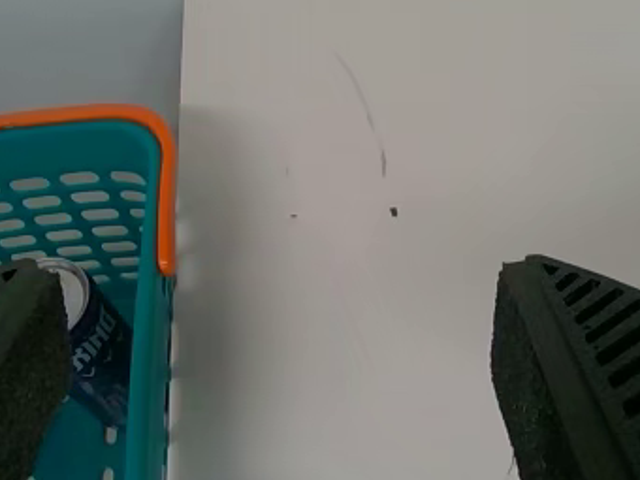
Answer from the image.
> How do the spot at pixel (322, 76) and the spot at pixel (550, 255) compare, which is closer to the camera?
spot at pixel (550, 255)
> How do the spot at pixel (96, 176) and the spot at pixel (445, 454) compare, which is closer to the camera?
spot at pixel (445, 454)
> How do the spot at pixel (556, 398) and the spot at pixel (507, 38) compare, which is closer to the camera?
spot at pixel (556, 398)
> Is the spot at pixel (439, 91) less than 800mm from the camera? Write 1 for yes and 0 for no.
1
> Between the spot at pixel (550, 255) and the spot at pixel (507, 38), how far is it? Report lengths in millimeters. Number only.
161
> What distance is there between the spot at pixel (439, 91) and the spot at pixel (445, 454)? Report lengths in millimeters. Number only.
225
